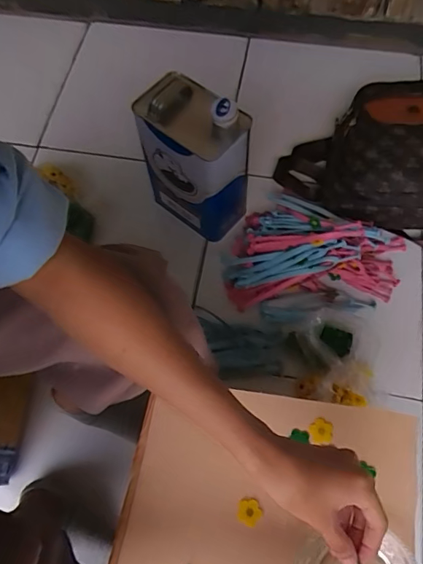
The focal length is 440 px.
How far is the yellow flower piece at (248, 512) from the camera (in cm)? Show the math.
Edge pixels: (250, 497), (250, 527)
True span: about 3.0 cm
Span in pixels = 527 - 497 = 30 px
Depth = focal length * true span / span in pixels = 440 * 3.0 / 30 = 44.0 cm
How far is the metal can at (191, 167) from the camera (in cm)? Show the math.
Edge pixels: (191, 79), (192, 229)
True span: about 25.6 cm
Span in pixels = sqrt((192 - 191)^2 + (229 - 79)^2) = 150 px
Depth = focal length * true span / span in pixels = 440 * 25.6 / 150 = 75.1 cm
